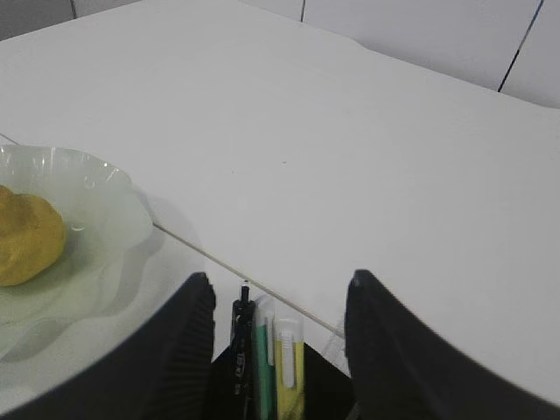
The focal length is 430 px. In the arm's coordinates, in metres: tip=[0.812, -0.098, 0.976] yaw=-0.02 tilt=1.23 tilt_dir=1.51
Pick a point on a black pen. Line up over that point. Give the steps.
Black pen: pixel (241, 349)
Where the gripper would land: below the picture
Offset right in the picture ≈ -0.004 m
Offset up in the picture ≈ 0.029 m
Picture right, in the arm's axes = (cos(yaw), sin(yaw)) = (cos(-0.02), sin(-0.02)) = (1.000, -0.020)
Picture up, in the arm's axes = (-sin(yaw), cos(yaw)) = (0.020, 1.000)
Move = offset right * picture right + offset up * picture up = -0.004 * (1.000, -0.020) + 0.029 * (0.020, 1.000) = (-0.003, 0.029) m
Goal = tip + move = (0.812, -0.098) + (-0.003, 0.029) = (0.809, -0.069) m
Length of the move = sqrt((-0.003)^2 + 0.029^2) = 0.029 m
Lined up before the move (within 0.02 m)? 0.029 >= 0.02, so no
